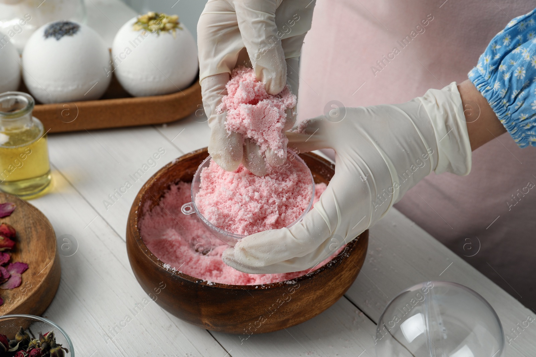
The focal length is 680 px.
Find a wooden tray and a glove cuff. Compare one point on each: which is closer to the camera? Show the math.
Wooden tray: pixel (118, 109), depth: about 73.6 cm
Glove cuff: pixel (449, 129), depth: about 55.6 cm
Depths: 55.6 < 73.6
Closer: glove cuff
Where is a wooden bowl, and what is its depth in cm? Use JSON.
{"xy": [236, 297], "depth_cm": 49.8}
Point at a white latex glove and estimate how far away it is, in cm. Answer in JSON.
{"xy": [362, 176], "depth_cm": 53.0}
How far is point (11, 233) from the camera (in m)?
0.59
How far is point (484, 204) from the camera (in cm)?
70.2
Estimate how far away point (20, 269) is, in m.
0.57
